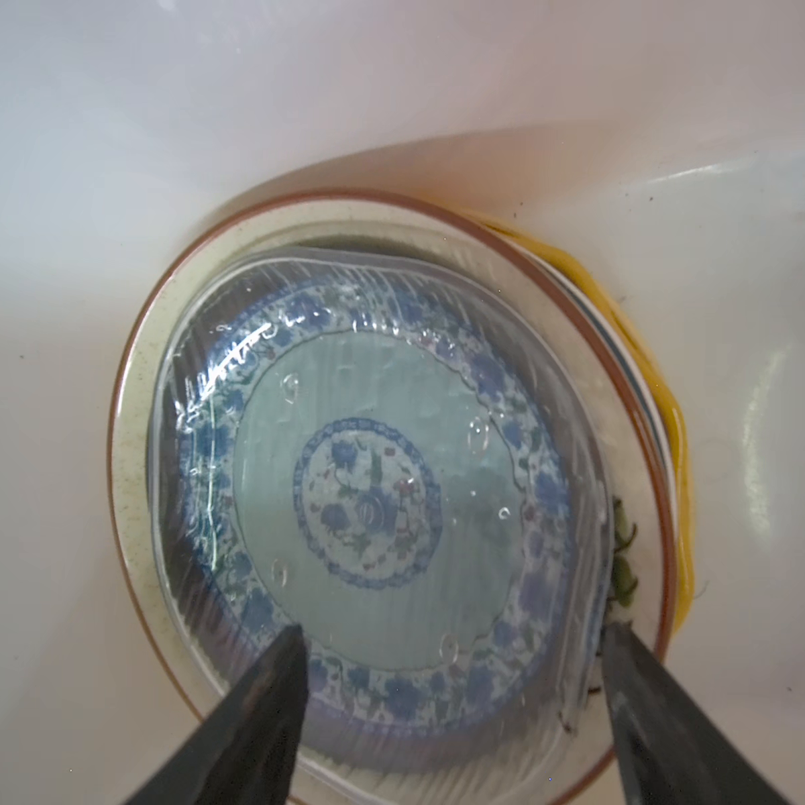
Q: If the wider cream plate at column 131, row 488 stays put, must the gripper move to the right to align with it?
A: No.
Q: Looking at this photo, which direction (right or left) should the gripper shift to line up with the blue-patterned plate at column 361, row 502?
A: Left.
